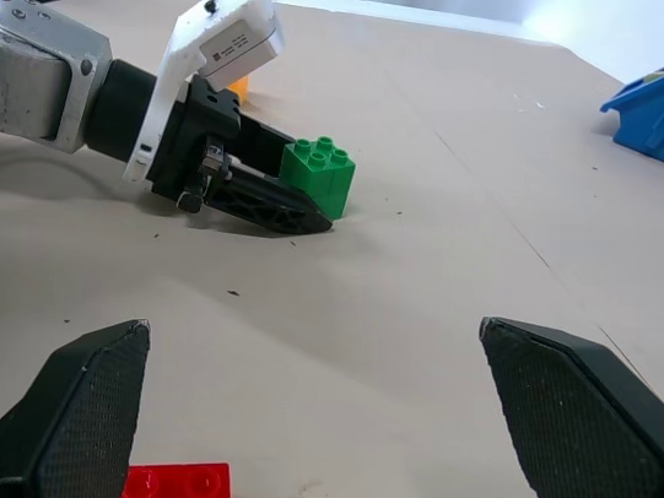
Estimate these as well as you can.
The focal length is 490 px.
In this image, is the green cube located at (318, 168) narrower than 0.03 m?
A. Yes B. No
B
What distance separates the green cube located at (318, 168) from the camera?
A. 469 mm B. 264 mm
B
